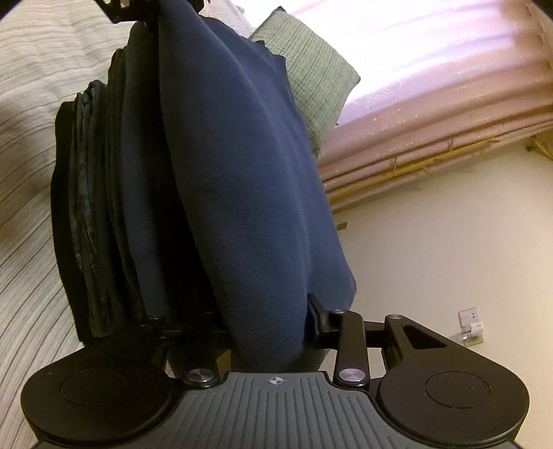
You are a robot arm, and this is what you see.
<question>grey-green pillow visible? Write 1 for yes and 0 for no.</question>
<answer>1</answer>
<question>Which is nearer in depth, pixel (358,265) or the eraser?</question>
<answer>Not in this picture.</answer>
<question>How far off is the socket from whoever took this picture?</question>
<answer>About 80.1 centimeters.</answer>
